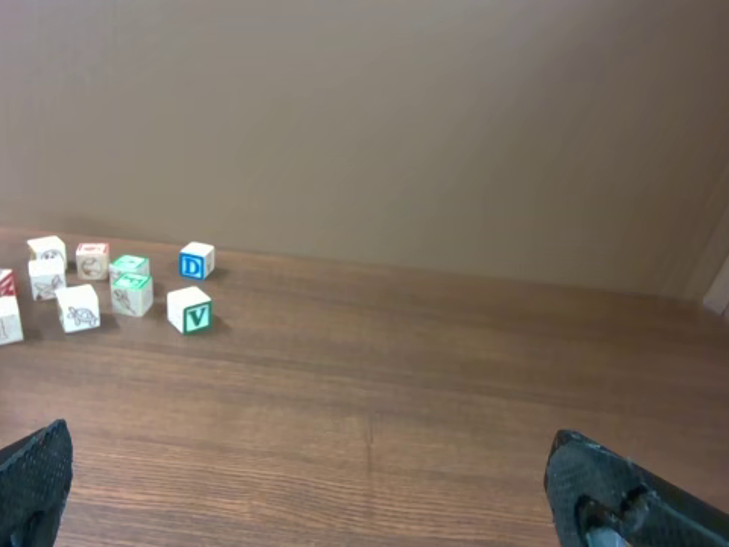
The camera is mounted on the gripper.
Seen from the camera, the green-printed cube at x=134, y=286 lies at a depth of 0.452 m.
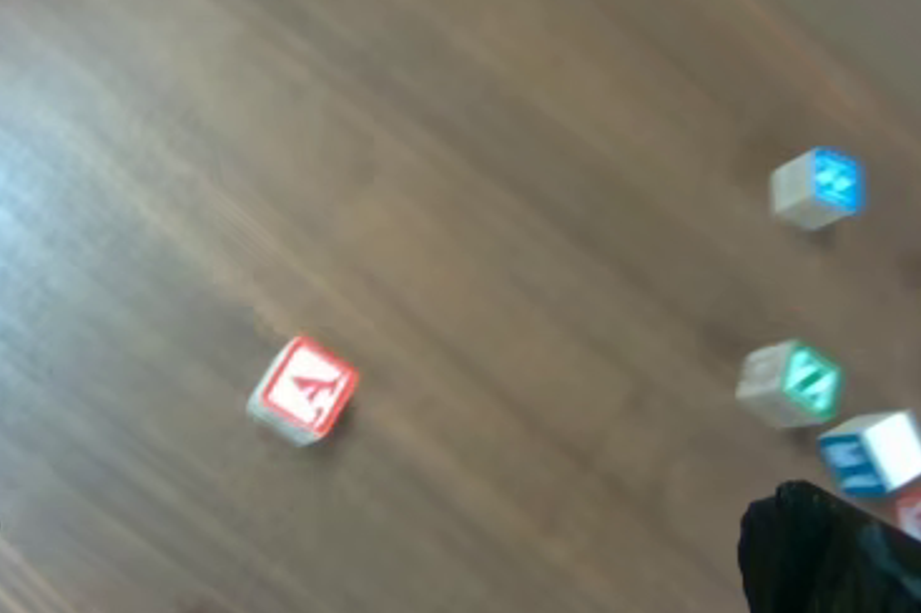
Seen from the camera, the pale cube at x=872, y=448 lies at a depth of 0.385 m.
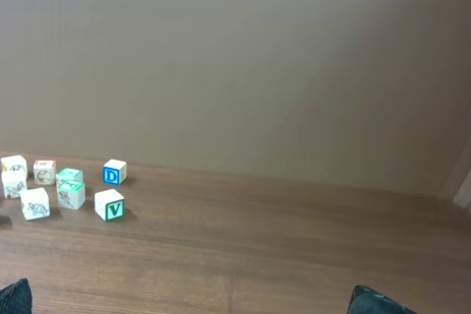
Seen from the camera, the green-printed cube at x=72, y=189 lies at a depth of 0.452 m.
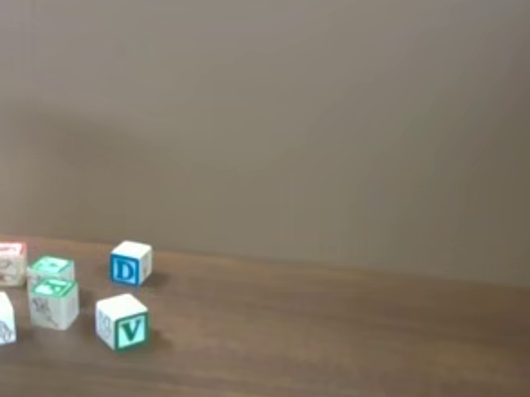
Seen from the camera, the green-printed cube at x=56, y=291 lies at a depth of 0.455 m.
